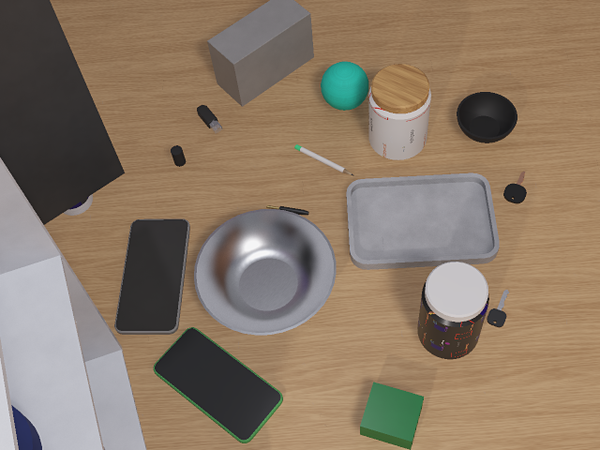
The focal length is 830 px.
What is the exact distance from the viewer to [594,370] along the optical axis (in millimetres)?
943

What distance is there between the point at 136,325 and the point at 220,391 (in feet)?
0.448

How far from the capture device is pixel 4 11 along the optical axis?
30.37 inches

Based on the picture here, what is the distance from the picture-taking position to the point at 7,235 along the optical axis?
744mm

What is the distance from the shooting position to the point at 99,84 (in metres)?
1.219

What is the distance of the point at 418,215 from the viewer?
1.063 m

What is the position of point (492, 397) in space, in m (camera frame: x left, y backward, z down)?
(-0.218, -0.936, 0.195)

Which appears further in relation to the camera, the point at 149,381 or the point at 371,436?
the point at 149,381

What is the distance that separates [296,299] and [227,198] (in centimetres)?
18.0

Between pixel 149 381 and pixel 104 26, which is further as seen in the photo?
pixel 104 26

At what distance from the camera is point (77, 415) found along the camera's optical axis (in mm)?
710

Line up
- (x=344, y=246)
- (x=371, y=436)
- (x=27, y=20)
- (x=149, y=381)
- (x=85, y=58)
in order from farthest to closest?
(x=85, y=58) → (x=344, y=246) → (x=149, y=381) → (x=371, y=436) → (x=27, y=20)

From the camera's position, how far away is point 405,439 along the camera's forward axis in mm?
887

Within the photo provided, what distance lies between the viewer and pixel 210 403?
3.106ft

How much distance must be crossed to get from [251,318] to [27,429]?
0.362 meters

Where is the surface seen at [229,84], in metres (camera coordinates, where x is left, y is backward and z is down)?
(0.099, -1.166, -0.196)

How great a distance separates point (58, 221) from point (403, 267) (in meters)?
0.455
